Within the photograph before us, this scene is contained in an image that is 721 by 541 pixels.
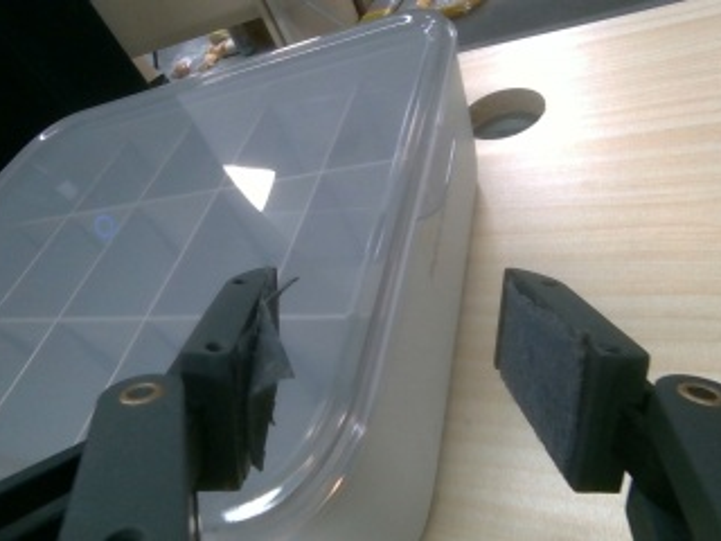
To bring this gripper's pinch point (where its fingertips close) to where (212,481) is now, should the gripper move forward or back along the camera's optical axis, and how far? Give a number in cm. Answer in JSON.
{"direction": "back", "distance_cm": 3.9}

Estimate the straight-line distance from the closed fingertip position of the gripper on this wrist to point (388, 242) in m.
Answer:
0.040

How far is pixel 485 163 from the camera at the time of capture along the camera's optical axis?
0.928 feet

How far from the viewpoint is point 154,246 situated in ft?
0.787

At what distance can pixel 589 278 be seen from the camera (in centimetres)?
21.5

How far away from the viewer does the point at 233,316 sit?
81 millimetres

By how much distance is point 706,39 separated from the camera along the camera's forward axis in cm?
27.8

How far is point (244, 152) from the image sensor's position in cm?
26.2

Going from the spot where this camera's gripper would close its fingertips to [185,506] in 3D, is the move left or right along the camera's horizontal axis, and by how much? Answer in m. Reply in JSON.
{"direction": "left", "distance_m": 0.023}

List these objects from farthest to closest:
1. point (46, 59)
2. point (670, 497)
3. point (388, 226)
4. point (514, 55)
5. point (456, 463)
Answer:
point (46, 59) > point (514, 55) > point (456, 463) > point (388, 226) > point (670, 497)

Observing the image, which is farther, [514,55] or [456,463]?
[514,55]

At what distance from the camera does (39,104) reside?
1.079 meters

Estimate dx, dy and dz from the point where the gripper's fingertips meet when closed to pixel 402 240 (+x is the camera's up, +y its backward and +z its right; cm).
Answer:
(1.6, -3.8, 0.8)

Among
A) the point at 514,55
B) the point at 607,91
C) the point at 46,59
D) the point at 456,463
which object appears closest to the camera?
the point at 456,463

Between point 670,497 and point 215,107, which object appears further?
point 215,107

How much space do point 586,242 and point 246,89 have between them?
0.209 m

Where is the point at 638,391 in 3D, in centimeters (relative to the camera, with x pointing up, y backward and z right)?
(-1.7, -7.2, 4.0)

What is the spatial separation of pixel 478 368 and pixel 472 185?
99mm

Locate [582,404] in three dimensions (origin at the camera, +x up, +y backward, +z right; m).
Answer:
(-0.020, -0.074, 0.033)

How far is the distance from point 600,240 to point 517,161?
7.2 centimetres

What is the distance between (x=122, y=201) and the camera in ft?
0.902

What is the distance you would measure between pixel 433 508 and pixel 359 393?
0.082 metres

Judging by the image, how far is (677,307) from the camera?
0.193 metres

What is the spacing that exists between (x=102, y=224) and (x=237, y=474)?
0.238 m

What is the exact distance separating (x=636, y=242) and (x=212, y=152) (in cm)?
21.8

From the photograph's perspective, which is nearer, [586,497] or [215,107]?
[586,497]

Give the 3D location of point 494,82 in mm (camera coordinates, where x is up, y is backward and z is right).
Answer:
(124, -326, 88)
